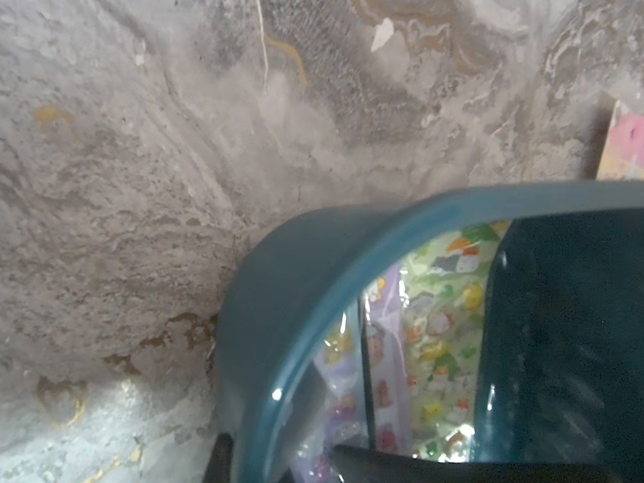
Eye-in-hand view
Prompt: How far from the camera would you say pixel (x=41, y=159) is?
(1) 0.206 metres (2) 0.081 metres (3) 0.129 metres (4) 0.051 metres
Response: (2) 0.081 metres

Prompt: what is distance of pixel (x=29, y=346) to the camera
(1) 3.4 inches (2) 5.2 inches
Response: (1) 3.4 inches

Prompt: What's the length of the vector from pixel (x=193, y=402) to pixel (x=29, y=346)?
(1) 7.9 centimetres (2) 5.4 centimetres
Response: (2) 5.4 centimetres

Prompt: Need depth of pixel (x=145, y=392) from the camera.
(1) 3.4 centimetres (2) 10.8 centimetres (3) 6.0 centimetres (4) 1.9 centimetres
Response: (2) 10.8 centimetres

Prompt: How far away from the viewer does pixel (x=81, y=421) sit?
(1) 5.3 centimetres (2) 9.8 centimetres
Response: (2) 9.8 centimetres

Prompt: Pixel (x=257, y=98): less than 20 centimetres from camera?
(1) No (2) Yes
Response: (2) Yes

